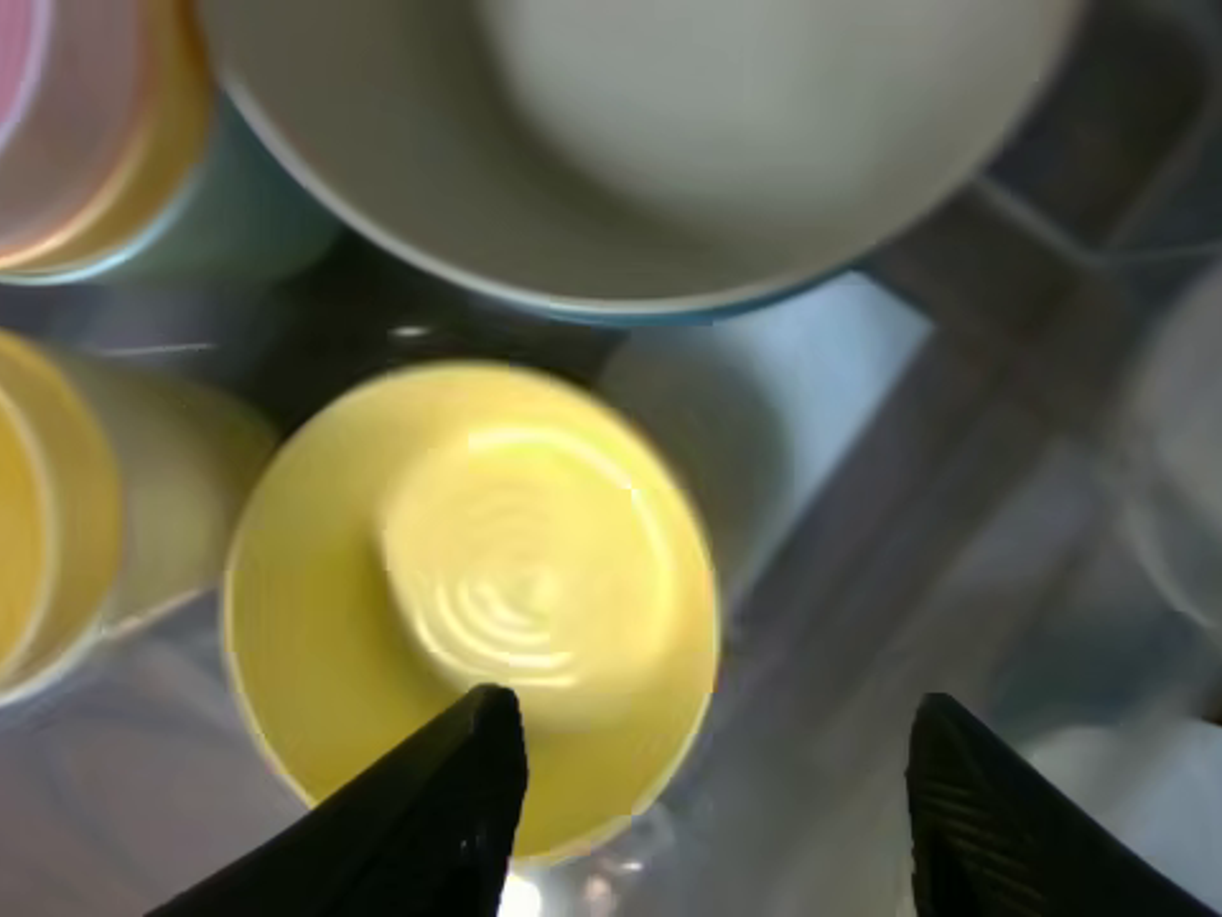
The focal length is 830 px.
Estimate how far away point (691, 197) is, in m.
0.23
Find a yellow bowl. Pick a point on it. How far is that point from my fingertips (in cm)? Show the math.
Where the fingertips would meet: at (703, 758), depth ~ 9.5 cm
Yellow bowl: at (467, 495), depth ~ 22.1 cm
Forward = object depth - fingertip depth = 22.1 - 9.5 = 12.6 cm
Right of the fingertips ~ -6.3 cm
Down from the fingertips ~ -2.4 cm
Straight-line distance = sqrt(forward**2 + right**2 + down**2) = sqrt(12.6**2 + (-6.3)**2 + (-2.4)**2) = 14.3 cm
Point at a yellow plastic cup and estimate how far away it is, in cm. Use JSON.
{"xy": [171, 128], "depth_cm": 14.5}
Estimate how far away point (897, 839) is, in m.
0.25
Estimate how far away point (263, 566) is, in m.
0.20
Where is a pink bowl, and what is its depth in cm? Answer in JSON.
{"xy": [19, 67], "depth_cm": 12.0}
